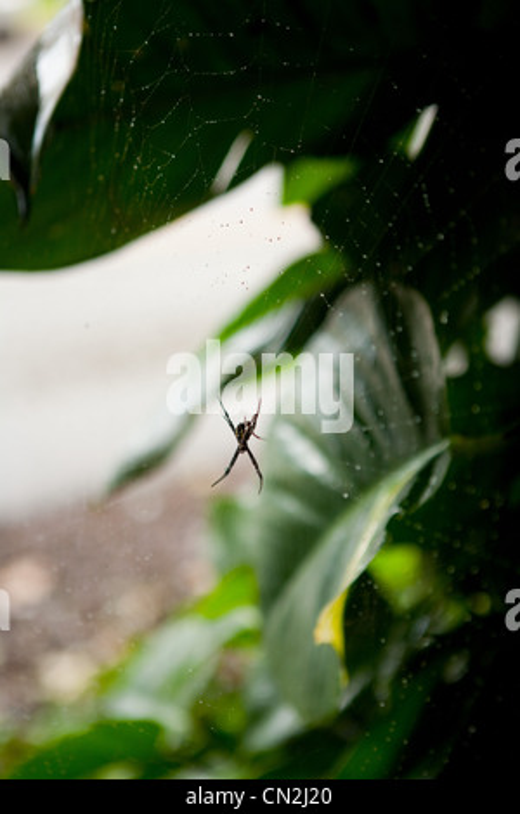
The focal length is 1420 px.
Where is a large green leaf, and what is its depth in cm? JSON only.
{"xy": [347, 484], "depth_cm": 77.5}
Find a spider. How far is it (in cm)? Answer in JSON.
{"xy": [243, 442], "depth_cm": 68.2}
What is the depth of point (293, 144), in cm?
71.9
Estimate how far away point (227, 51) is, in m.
0.688
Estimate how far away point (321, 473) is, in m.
0.811
